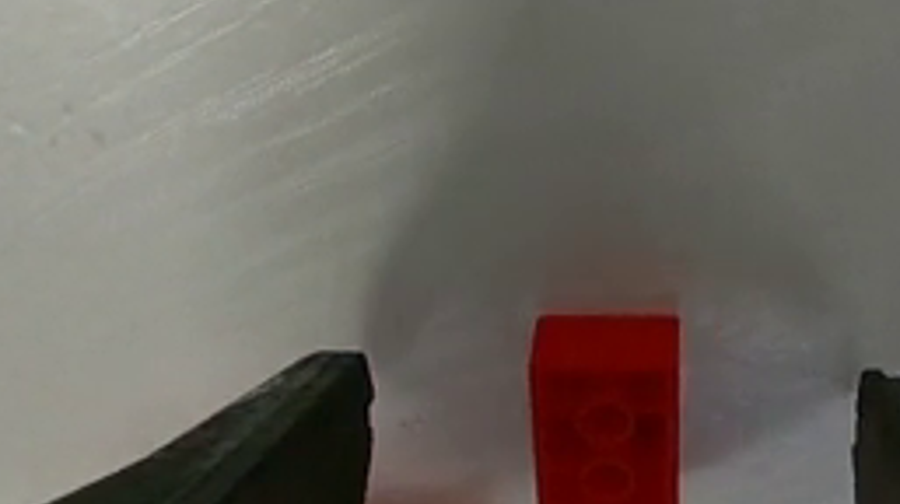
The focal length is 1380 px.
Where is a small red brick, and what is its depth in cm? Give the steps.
Location: (604, 421)
Opposite edges: (530, 425), (681, 425)
Size in pixels = 681 − 530 = 151 px
Physical size ≈ 1.6 cm
Depth = focal length × physical size ÷ size in pixels = 1380 × 1.6 ÷ 151 = 14.6 cm
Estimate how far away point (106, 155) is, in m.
0.146
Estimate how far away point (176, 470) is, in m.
0.107
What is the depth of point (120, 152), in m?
0.145
